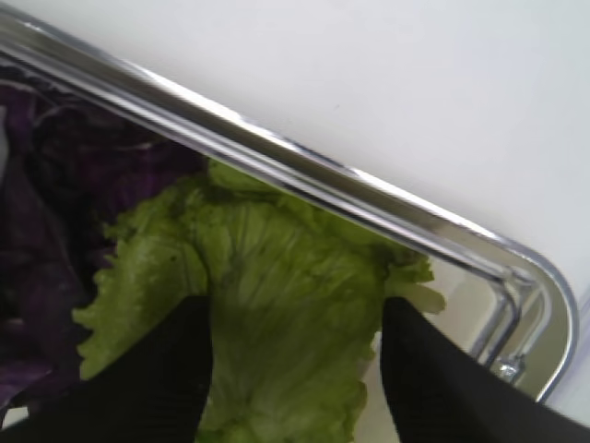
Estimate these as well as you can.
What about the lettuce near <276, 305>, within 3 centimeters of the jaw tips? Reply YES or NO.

YES.

